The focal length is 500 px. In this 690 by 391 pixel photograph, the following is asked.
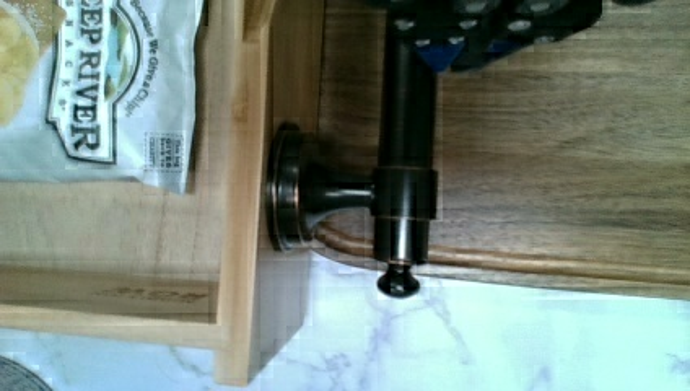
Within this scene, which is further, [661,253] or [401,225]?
[661,253]

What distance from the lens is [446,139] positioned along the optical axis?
0.257 metres

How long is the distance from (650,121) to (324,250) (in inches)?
6.79

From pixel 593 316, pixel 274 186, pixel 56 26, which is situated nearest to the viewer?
pixel 274 186

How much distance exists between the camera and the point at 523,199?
0.251 m

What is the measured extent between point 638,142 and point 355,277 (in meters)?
0.158

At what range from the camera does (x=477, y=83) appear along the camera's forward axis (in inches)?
10.05

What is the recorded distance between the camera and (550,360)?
260 millimetres

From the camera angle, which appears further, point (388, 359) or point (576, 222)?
point (388, 359)

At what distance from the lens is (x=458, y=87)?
0.842ft

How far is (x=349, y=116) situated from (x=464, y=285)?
0.358ft

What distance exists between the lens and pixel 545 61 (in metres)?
0.251

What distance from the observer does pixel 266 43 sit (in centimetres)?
17.2

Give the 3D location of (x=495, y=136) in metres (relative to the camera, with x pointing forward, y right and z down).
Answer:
(0.253, 0.072, -0.027)

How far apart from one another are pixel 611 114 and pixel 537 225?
0.211ft

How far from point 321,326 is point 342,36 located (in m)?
0.158

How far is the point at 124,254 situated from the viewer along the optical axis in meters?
0.265

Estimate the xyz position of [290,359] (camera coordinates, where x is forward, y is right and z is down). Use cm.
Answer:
(28.1, -3.5, 9.4)

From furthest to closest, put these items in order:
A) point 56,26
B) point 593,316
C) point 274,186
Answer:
point 593,316, point 56,26, point 274,186

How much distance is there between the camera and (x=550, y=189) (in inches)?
9.80

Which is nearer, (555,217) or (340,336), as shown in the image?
(555,217)

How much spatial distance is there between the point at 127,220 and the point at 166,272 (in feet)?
0.115

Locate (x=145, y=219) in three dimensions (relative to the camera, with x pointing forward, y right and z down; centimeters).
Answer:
(26.4, -10.8, 1.5)
